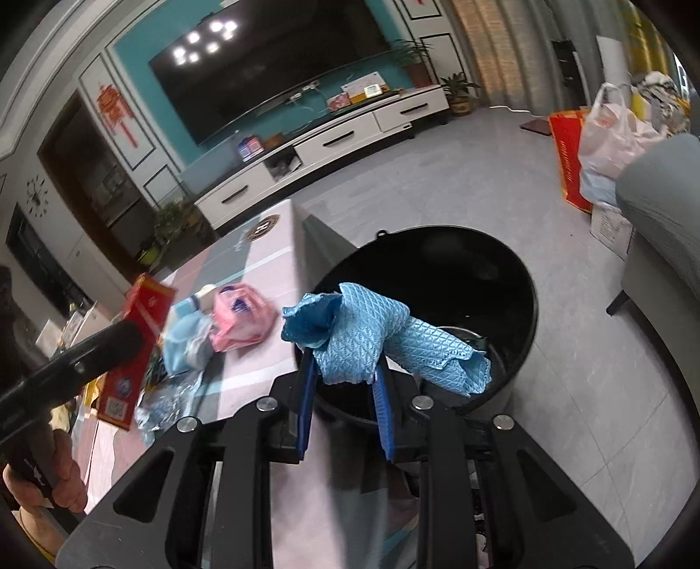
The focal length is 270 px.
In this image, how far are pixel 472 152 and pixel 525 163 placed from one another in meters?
0.35

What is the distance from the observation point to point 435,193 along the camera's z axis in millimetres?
1133

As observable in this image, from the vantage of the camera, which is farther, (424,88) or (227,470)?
(424,88)

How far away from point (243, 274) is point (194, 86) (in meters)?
2.02

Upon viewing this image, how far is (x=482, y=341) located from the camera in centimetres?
29.9

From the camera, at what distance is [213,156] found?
1628 mm

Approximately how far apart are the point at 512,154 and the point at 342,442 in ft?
4.97

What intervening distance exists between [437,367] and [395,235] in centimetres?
20.3

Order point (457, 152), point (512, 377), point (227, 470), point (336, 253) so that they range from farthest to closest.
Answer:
point (457, 152) → point (336, 253) → point (512, 377) → point (227, 470)

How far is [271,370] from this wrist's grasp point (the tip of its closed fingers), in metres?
0.15

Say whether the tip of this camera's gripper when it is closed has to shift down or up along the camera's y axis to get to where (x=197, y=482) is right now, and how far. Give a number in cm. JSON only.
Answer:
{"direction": "down", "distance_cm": 1.7}

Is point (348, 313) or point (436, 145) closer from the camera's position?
point (348, 313)

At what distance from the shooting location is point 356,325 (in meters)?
0.11

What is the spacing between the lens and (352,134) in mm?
1685

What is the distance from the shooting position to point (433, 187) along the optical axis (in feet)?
3.86

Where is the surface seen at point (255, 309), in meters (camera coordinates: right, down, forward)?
(-0.100, 0.028, 0.283)

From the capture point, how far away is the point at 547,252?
66.4 cm

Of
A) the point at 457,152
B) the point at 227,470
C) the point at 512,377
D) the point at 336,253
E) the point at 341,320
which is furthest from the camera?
the point at 457,152

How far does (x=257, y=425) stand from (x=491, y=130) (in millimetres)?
2003

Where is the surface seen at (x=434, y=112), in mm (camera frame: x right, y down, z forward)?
(663, -1298, 1656)

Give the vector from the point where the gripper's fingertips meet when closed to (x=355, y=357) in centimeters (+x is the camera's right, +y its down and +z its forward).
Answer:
(0.2, -0.9, -2.9)

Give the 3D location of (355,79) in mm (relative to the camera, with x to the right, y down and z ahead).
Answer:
(70, -1592, 1653)

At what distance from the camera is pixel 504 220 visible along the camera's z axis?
0.84 m

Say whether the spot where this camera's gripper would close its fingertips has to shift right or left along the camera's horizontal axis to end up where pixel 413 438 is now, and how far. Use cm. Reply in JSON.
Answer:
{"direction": "right", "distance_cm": 1.9}

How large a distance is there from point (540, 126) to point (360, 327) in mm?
1985

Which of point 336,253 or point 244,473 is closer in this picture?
point 244,473

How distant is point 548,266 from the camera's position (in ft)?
2.07
